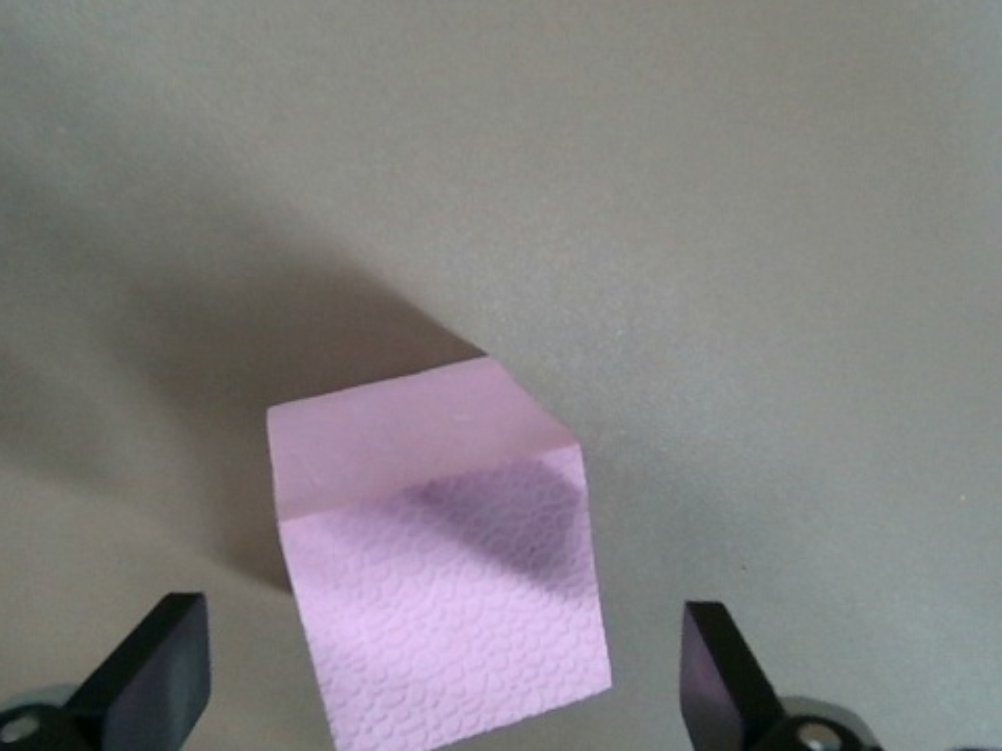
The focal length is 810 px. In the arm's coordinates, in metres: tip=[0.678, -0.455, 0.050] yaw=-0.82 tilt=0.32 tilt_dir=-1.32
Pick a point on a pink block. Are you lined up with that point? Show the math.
Pink block: at (439, 556)
Spot straight below the gripper: (446, 640)
Offset right in the picture ≈ -0.002 m
Offset up in the picture ≈ 0.021 m
Picture right, in the arm's axes = (cos(yaw), sin(yaw)) = (cos(-0.82), sin(-0.82)) = (0.682, -0.731)
Picture up, in the arm's axes = (-sin(yaw), cos(yaw)) = (0.731, 0.682)
Move = offset right · picture right + offset up · picture up = -0.002 · (0.682, -0.731) + 0.021 · (0.731, 0.682) = (0.014, 0.016) m
Goal = tip + move = (0.678, -0.455) + (0.014, 0.016) = (0.692, -0.439) m
Length of the move = √(0.014² + 0.016²) = 0.021 m
Lined up (within 0.02 m)? 0.021 ≥ 0.02, so no
